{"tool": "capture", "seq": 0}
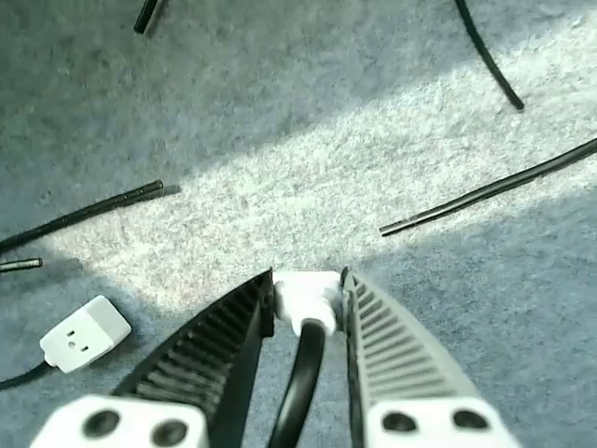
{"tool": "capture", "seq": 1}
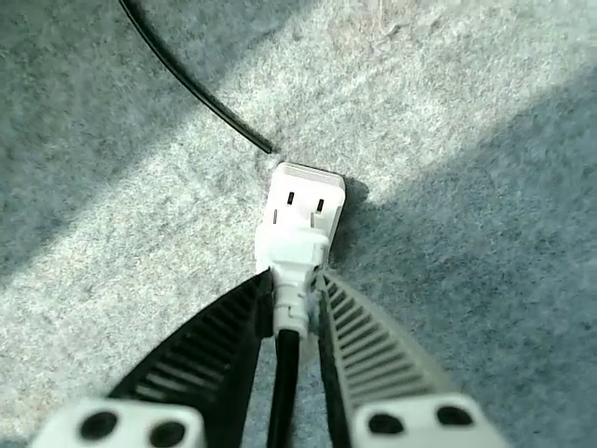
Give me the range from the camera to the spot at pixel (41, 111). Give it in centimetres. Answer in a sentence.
The spot at pixel (41, 111) sits about 17.8 cm away.
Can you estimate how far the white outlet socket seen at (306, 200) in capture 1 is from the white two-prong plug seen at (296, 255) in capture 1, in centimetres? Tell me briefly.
Somewhere around 4.3 cm.
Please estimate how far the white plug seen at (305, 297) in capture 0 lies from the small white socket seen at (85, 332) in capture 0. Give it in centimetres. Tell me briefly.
Around 16.9 cm, point to point.
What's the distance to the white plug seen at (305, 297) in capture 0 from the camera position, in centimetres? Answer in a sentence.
That's 12.9 cm.
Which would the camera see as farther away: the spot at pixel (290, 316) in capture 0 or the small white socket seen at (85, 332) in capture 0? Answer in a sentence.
The small white socket seen at (85, 332) in capture 0 is further away.
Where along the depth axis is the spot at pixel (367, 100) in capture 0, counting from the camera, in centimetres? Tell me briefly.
Somewhere near 21.5 cm.
